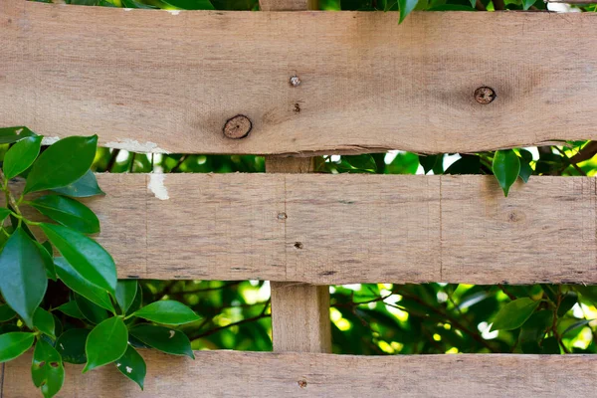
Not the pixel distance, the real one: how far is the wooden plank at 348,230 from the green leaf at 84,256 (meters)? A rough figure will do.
about 0.25 meters
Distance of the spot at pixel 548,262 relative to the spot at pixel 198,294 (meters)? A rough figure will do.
about 0.49 meters
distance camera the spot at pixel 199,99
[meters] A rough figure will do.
about 1.01 meters
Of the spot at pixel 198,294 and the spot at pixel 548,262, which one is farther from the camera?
the spot at pixel 198,294
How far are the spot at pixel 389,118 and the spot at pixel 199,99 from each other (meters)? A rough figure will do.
about 0.18 meters
